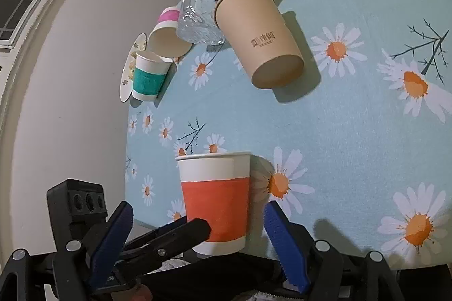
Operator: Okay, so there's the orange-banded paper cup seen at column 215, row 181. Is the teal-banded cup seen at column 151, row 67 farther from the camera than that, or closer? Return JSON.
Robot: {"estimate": "farther"}
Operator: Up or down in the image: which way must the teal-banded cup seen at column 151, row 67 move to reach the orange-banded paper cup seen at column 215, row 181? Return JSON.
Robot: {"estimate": "down"}
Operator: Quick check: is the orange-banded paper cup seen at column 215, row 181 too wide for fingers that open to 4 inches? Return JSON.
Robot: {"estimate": false}
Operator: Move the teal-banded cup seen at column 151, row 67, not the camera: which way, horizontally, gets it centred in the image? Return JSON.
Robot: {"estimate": "right"}
